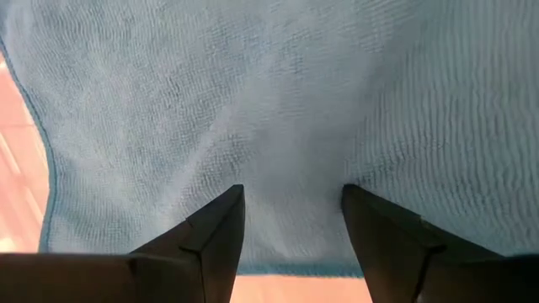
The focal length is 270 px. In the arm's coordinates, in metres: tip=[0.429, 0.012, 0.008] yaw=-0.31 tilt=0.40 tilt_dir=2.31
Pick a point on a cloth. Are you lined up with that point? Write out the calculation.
Cloth: at (292, 98)
Where the gripper would land: (302, 195)
Error right in the picture ≈ -0.003 m
Error up in the picture ≈ 0.041 m
Picture right, in the arm's axes = (cos(yaw), sin(yaw)) = (cos(-0.31), sin(-0.31)) = (0.952, -0.305)
Picture up, in the arm's axes = (-sin(yaw), cos(yaw)) = (0.305, 0.952)
Move = error right × picture right + error up × picture up = -0.003 × (0.952, -0.305) + 0.041 × (0.305, 0.952) = (0.010, 0.040) m
Target = tip + move = (0.429, 0.012) + (0.010, 0.040) = (0.439, 0.052) m
Distance to move = √(0.010² + 0.040²) = 0.041 m
Lined up (within 0.02 m)? 0.041 ≥ 0.02, so no
